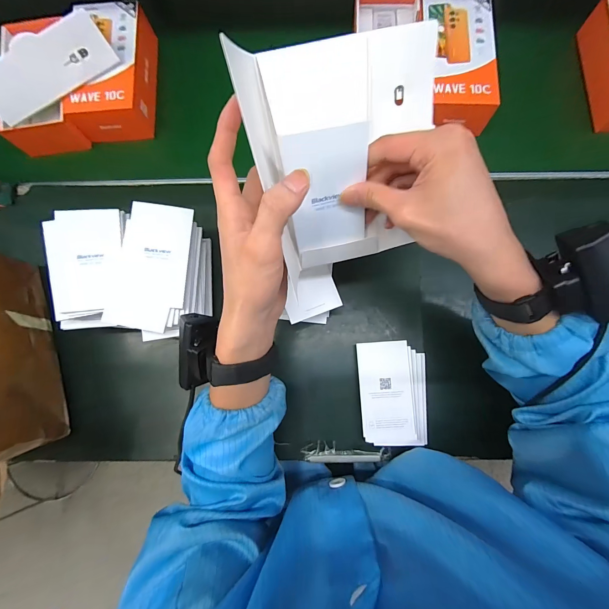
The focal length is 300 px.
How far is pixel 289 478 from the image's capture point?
425mm

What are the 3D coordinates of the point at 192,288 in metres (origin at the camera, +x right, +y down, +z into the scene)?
(-0.133, -0.017, 0.371)

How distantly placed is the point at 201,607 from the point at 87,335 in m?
0.343

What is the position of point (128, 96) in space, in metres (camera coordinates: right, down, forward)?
(-0.243, -0.288, 0.446)

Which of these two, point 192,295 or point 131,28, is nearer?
point 192,295

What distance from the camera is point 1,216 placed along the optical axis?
464mm

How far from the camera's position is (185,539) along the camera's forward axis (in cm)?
26.8

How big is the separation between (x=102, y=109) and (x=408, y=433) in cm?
61.1

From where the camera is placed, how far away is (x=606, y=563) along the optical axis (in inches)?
6.89

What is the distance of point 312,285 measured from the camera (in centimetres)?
36.8

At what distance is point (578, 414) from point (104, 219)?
533mm

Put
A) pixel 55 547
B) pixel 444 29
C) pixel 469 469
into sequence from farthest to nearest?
pixel 55 547 > pixel 444 29 > pixel 469 469

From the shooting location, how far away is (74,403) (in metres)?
0.415

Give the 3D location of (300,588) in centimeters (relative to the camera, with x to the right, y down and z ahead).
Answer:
(-0.2, 23.9, 24.3)

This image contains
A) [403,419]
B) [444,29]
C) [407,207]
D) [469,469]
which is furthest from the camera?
[444,29]

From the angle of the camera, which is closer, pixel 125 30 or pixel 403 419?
pixel 403 419

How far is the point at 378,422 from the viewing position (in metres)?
0.380

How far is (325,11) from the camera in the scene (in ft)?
3.722

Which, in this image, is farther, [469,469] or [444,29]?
[444,29]

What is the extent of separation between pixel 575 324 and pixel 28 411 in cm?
54.3

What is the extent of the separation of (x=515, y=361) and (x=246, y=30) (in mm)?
1456

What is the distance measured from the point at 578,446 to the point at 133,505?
1341mm

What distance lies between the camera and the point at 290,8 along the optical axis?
3.763 feet
